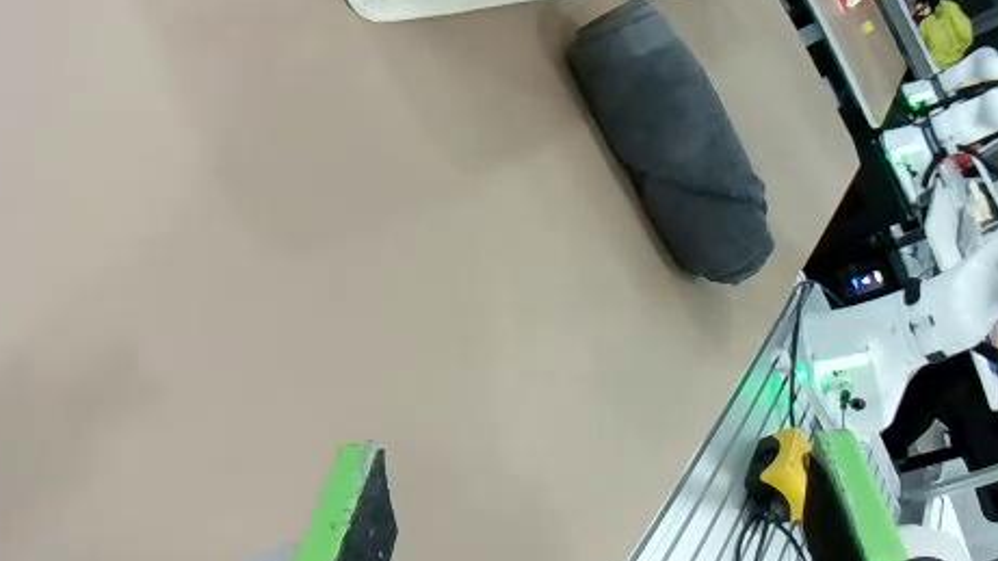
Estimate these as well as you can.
Query: What would the dark grey towel located at 648,92 measure tip to tip? Tell me briefly.
Result: Approximately 8.0 inches.
Query: How broad is the dark grey towel located at 648,92? Tell me briefly.
Result: That'd be about 3.1 inches.
Query: Find the depth of the dark grey towel located at 648,92. Tell me briefly.
Result: The dark grey towel located at 648,92 sits about 20.2 inches away.
